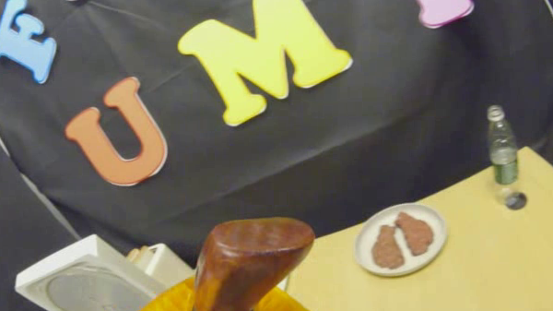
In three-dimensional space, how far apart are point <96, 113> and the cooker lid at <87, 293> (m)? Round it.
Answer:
0.60
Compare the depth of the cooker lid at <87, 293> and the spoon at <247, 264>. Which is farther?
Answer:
cooker lid
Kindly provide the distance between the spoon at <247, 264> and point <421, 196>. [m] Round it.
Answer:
0.82
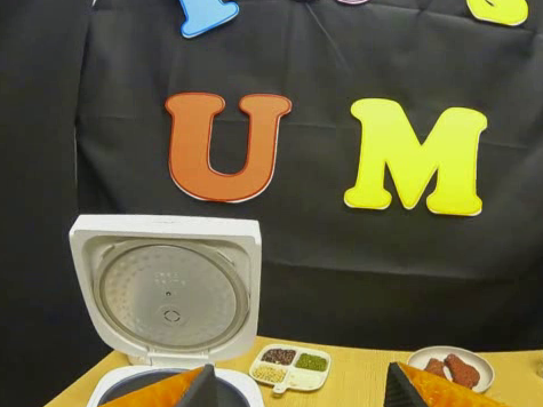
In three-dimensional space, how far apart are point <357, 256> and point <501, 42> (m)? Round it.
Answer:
0.71
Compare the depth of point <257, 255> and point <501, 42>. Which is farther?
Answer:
point <501, 42>
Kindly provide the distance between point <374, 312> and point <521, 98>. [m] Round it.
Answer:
0.71
